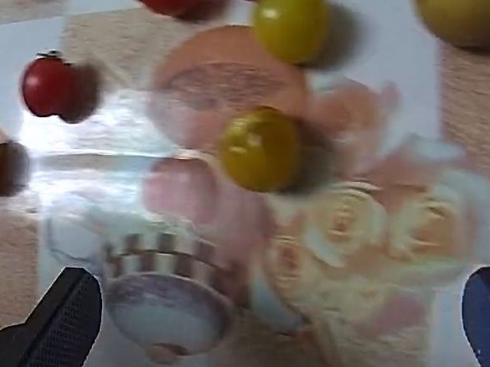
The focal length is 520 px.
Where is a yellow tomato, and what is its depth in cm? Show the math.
Position in the image: (261, 145)
Endpoints: (259, 107), (259, 191)
Apparent size = 191 - 107 = 84 px
Actual size: about 2.2 cm
Distance = focal length * actual size / apparent size = 520 * 2.2 / 84 = 13.6 cm
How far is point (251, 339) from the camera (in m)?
0.143
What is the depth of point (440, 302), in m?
0.132
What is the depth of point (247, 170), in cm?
13.4
